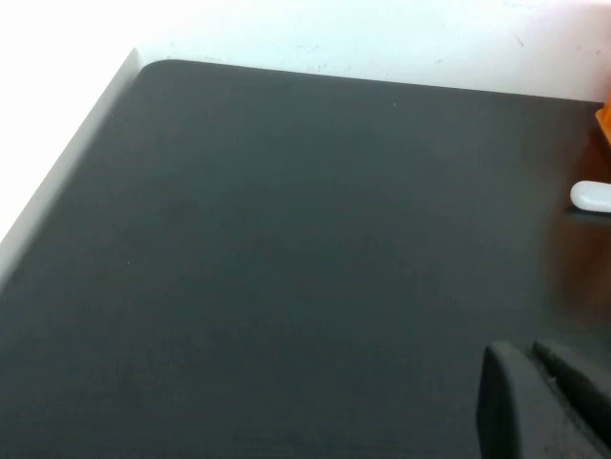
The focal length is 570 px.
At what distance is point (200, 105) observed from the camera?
488 millimetres

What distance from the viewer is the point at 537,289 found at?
1.159ft

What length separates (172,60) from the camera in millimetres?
544

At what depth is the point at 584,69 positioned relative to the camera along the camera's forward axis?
52.9cm

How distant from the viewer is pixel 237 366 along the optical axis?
299 millimetres

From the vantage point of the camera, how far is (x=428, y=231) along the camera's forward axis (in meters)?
0.386

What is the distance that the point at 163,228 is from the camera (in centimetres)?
37.2

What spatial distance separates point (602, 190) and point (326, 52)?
0.860 feet

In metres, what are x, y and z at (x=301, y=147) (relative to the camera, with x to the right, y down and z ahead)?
(0.000, -0.070, 0.452)

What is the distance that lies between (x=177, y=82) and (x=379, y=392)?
343mm

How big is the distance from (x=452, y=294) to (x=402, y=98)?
238mm

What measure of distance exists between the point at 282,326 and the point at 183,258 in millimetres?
79

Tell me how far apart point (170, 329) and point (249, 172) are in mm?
150

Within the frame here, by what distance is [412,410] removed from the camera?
28.5 centimetres

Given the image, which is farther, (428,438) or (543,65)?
(543,65)

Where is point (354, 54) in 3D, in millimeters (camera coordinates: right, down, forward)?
(48, -168, 532)

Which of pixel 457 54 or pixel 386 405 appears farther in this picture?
pixel 457 54

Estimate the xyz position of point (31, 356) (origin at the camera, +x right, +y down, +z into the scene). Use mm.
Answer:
(-136, 60, 294)

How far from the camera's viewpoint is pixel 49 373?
0.289 m

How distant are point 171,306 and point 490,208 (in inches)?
9.10

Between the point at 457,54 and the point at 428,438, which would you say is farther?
the point at 457,54
